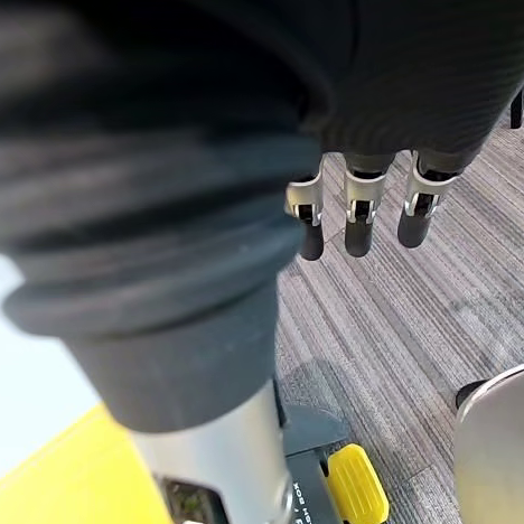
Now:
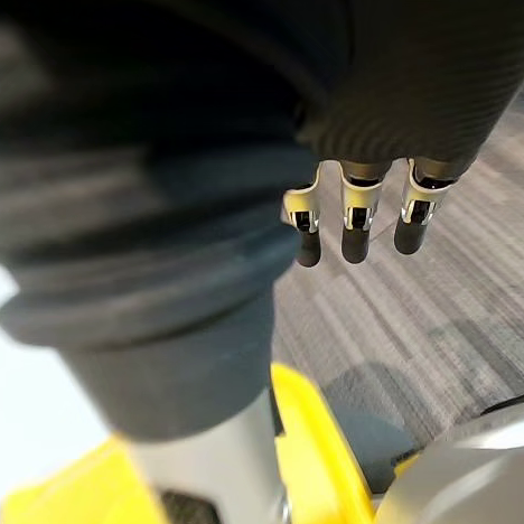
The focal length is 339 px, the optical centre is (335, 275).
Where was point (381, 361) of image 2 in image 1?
[327, 355]
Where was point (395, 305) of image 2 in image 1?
[343, 304]
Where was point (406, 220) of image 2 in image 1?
on the gripper
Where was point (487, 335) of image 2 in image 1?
[418, 335]
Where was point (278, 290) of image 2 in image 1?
hidden
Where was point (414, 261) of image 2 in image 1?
[363, 263]
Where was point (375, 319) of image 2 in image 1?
[325, 316]
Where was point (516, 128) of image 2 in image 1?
hidden
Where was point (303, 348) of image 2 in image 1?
hidden
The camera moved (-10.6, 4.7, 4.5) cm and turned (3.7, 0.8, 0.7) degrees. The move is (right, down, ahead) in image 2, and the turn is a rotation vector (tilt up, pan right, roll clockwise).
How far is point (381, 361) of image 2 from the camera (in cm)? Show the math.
Match in image 1: (327, 355)
Lens distortion: small
Without the rotation = (327, 355) rotated by (-3.7, -0.8, -0.7) degrees = (323, 379)
Shift in x = 323 − 381 = -58 px
Pixels from centre = 323 − 335 = -12 px
Depth = (focal length × move right − pixels from centre × move ahead) / shift = (339 × (-10.6) − (-12) × 4.5) / (-58) = (-3593.4 − (-54)) / (-58) = -3539.4 / (-58) = 61.0 cm
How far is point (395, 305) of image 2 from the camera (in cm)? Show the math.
Match in image 1: (343, 304)
Lens distortion: small
Without the rotation = (343, 304) rotated by (-3.7, -0.8, -0.7) degrees = (339, 326)
Shift in x = 339 − 395 = -56 px
Pixels from centre = 339 − 335 = 4 px
Depth = (focal length × move right − pixels from centre × move ahead) / shift = (339 × (-10.6) − 4 × 4.5) / (-56) = (-3593.4 − 18) / (-56) = -3611.4 / (-56) = 64.5 cm
